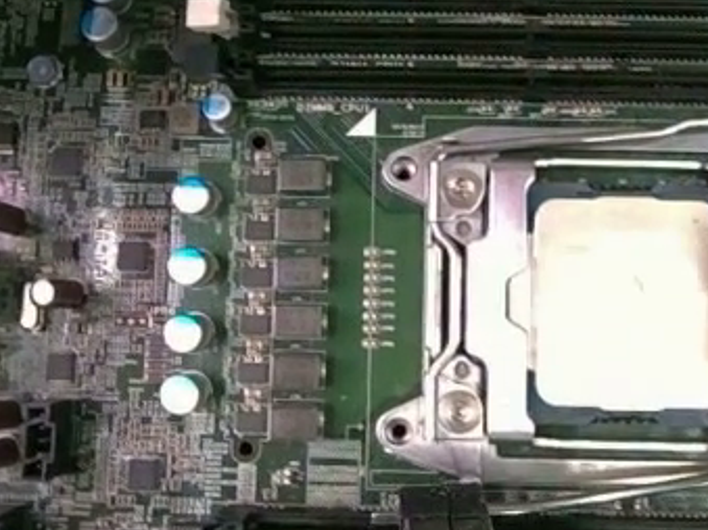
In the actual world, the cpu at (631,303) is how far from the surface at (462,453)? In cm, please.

4.7 centimetres

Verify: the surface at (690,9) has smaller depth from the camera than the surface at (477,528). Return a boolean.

false

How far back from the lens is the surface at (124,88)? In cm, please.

18.7 centimetres

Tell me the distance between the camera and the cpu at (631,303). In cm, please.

16.8 centimetres

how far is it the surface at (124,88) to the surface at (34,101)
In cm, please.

2.1 centimetres

